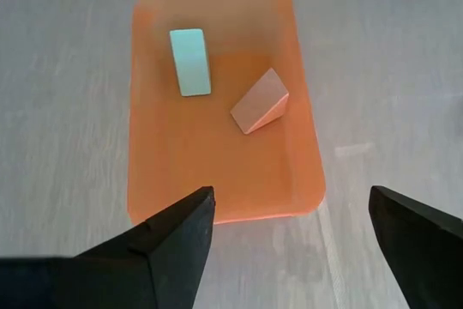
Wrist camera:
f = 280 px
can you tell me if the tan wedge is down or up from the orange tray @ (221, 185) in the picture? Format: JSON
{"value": "up"}
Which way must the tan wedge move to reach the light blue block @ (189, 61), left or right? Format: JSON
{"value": "left"}
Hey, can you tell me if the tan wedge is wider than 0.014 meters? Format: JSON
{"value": true}
